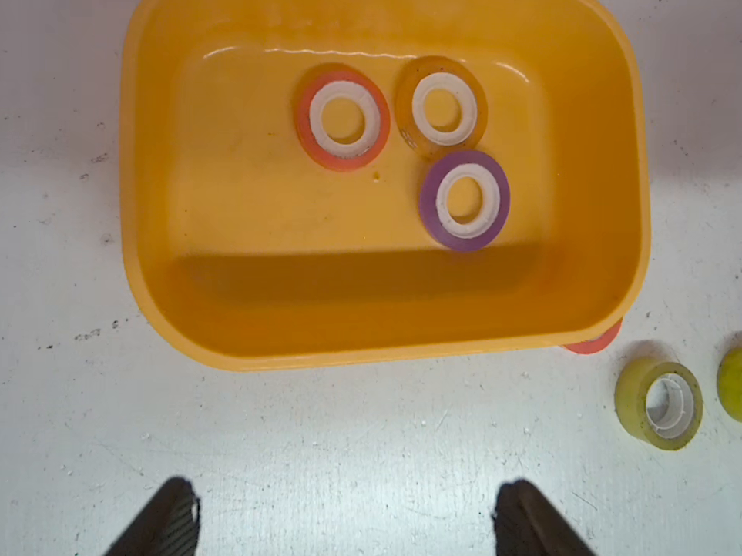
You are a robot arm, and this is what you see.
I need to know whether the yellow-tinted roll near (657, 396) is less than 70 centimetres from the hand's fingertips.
Yes.
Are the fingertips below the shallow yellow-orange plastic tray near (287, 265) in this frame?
Yes.
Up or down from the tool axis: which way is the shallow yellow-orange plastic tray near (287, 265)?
Down.
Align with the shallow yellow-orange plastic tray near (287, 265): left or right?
Left.
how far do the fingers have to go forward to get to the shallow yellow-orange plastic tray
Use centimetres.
~17.5 centimetres.
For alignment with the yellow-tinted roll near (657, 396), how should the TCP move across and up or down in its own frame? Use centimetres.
Right 19.3 centimetres; down 14.6 centimetres.
